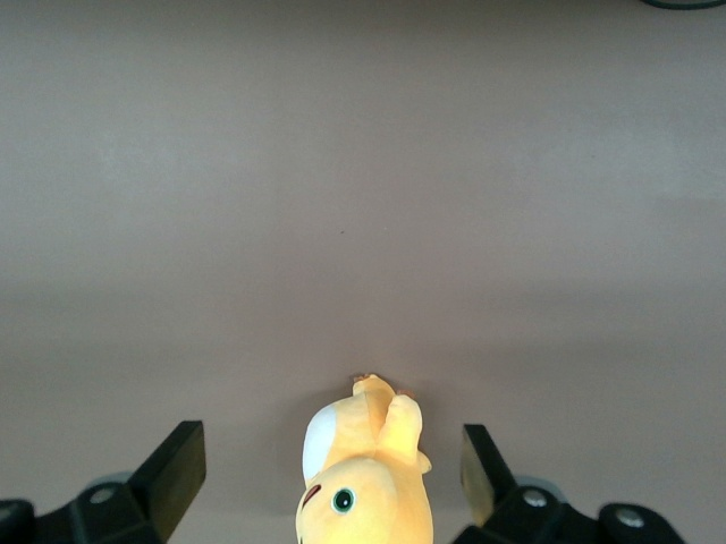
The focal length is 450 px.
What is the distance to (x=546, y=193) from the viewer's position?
0.525m

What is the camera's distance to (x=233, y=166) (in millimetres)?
524

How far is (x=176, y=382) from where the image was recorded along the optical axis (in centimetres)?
56.0

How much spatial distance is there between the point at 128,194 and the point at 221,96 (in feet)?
0.521

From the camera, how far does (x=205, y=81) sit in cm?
51.3

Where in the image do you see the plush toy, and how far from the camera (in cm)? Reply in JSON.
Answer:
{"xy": [363, 477], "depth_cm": 43.9}

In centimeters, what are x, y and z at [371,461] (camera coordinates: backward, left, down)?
(-46.1, -0.2, 19.8)

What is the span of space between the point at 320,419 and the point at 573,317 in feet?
1.052

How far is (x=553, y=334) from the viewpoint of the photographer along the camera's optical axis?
1.788ft

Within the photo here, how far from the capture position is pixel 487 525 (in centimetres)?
9.4

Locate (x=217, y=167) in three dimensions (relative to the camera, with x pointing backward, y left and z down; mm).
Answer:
(-525, 178, -119)

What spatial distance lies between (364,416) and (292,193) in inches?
10.40

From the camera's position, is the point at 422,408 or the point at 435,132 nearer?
the point at 435,132

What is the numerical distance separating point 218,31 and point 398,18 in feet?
0.662

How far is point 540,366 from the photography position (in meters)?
0.550

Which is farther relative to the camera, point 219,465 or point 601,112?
point 219,465

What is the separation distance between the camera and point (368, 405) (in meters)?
0.486
